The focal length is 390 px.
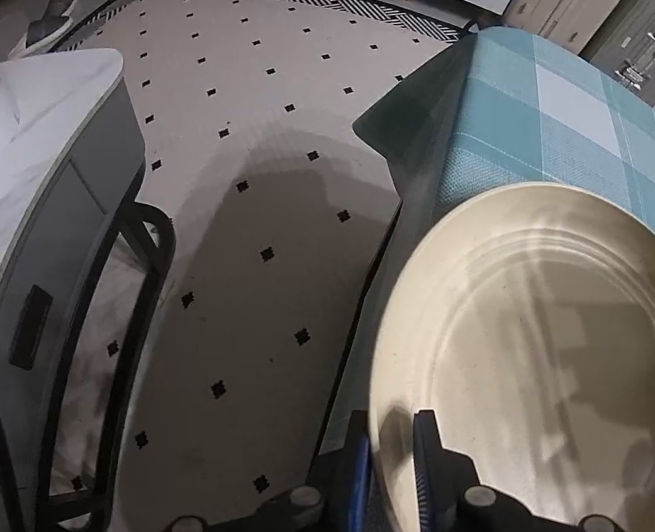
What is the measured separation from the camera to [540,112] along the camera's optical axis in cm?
21.2

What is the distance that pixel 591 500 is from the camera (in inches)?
4.47

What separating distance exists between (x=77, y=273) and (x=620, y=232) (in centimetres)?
44.6

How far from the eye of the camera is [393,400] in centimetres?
11.7

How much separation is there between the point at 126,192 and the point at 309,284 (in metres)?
0.311

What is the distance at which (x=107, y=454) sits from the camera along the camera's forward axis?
0.448m

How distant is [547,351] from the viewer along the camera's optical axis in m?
0.141

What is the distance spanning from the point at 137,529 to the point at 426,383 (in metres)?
0.546

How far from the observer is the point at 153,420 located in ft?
1.616

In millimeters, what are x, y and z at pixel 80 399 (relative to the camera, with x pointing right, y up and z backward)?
(-398, -185, -490)

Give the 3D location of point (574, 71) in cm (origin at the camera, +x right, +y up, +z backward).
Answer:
(19.9, 17.9, -25.3)

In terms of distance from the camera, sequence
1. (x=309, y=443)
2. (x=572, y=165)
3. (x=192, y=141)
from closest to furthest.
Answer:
(x=572, y=165)
(x=309, y=443)
(x=192, y=141)

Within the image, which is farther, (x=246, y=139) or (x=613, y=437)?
(x=246, y=139)

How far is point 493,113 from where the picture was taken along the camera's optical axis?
0.201 metres

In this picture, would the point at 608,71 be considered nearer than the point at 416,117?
No

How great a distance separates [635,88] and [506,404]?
1431mm

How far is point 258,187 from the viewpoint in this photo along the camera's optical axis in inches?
26.45

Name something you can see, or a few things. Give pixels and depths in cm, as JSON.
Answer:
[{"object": "large cream plate", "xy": [548, 382], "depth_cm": 13.6}]
